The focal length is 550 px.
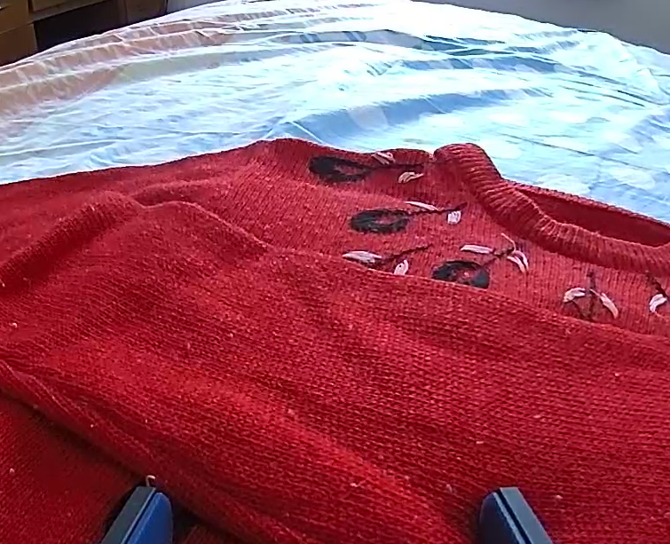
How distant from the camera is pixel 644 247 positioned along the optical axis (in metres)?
0.213

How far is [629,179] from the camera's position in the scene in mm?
293

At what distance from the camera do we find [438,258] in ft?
0.657

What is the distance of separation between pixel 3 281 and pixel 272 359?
10.5cm

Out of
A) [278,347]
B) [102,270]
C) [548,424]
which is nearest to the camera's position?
[548,424]

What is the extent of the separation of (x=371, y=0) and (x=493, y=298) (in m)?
1.112

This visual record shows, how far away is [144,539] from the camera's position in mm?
88

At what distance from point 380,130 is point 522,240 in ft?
0.464

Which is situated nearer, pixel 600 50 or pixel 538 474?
pixel 538 474

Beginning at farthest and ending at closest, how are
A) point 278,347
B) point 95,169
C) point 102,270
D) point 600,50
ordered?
1. point 600,50
2. point 95,169
3. point 102,270
4. point 278,347

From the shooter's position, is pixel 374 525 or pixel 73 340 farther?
pixel 73 340

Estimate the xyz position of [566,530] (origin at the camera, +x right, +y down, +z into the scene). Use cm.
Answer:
(5.0, 5.3, 9.9)

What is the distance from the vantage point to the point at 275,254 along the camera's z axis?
19.0 centimetres

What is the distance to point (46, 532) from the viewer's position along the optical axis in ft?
0.327

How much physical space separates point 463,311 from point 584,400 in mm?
48

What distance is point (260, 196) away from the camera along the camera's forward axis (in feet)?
0.769

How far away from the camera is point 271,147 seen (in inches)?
10.99

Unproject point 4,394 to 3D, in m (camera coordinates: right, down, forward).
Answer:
(-0.094, 0.032, 0.132)

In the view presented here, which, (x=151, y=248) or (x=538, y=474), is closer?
(x=538, y=474)

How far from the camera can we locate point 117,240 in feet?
0.624

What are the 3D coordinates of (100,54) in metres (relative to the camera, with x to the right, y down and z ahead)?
(-0.261, -0.257, 0.548)

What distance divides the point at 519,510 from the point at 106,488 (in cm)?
9.2

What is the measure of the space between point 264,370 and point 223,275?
4.9 centimetres
